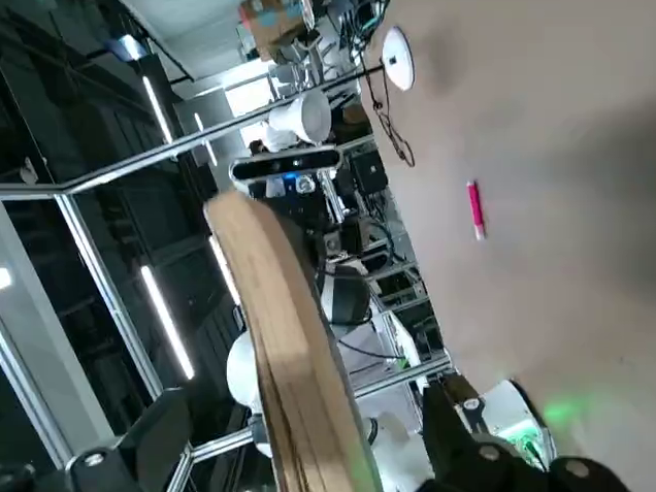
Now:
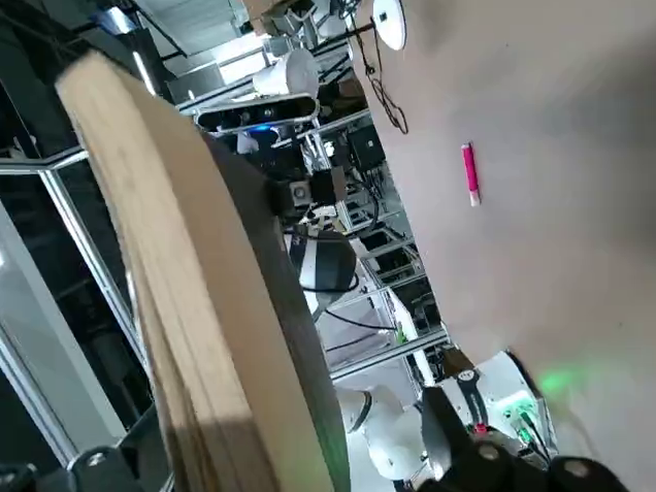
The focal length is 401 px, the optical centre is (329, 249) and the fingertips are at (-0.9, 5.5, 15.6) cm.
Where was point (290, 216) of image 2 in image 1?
[320, 262]
